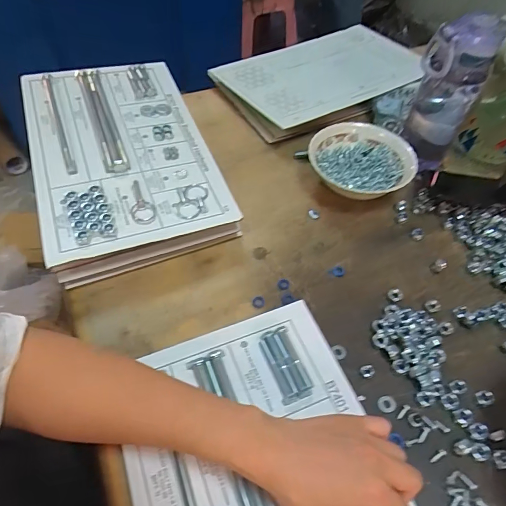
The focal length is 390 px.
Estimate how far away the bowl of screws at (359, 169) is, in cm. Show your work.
Opposite edges: (308, 159), (418, 159)
Physical size ≈ 15.9 cm
Size in the image = 418 − 308 = 110 px
Depth = focal length × physical size / size in the image = 390 × 15.9 / 110 = 56.4 cm
